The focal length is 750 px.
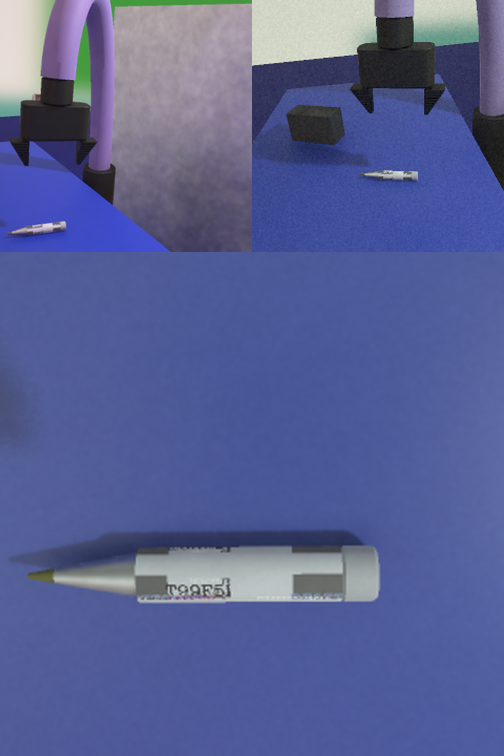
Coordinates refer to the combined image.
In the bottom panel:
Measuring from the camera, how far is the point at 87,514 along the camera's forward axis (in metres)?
0.24

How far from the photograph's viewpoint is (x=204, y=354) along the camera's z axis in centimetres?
22.1

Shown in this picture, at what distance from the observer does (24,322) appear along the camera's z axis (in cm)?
22.0

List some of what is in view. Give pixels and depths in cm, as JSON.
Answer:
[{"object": "marker", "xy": [229, 573], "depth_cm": 22.4}]

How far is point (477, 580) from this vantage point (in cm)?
24.0
